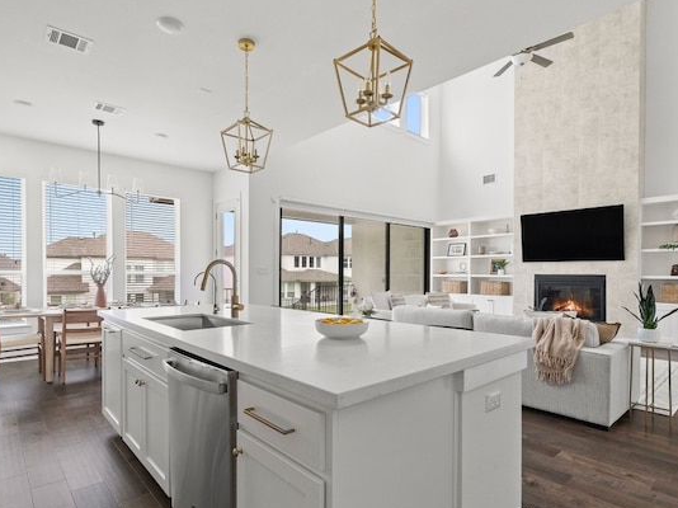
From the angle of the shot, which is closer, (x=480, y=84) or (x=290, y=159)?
(x=290, y=159)

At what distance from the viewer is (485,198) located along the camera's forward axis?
8724 millimetres

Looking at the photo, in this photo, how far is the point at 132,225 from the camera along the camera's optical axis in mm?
6149

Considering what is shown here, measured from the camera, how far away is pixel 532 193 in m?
7.57

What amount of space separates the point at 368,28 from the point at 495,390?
245 cm

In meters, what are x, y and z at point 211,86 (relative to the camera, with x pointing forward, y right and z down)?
(3.69, -1.16, -1.51)

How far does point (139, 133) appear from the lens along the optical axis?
498 centimetres

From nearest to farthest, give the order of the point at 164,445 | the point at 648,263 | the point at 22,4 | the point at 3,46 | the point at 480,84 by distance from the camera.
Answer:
1. the point at 164,445
2. the point at 22,4
3. the point at 3,46
4. the point at 648,263
5. the point at 480,84

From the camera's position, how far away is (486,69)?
8898 mm

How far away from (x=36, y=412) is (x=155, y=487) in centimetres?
187

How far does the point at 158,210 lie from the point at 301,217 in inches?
91.0

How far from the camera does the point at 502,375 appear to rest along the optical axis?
155 cm

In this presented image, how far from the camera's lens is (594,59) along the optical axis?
6847 mm

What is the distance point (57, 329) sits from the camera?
16.6 ft

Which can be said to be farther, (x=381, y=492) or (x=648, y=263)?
(x=648, y=263)

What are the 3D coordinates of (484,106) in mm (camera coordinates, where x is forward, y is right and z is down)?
(8890, 3147, -3193)

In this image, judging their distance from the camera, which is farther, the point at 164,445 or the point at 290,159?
the point at 290,159

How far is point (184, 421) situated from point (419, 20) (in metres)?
2.74

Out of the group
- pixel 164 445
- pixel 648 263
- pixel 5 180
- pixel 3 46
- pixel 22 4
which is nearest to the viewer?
pixel 164 445

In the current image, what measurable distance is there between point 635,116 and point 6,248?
9241 mm

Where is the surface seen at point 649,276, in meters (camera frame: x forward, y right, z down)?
(6.32, 4.82, 0.35)

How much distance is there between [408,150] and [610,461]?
23.2 ft

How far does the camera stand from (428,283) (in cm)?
926
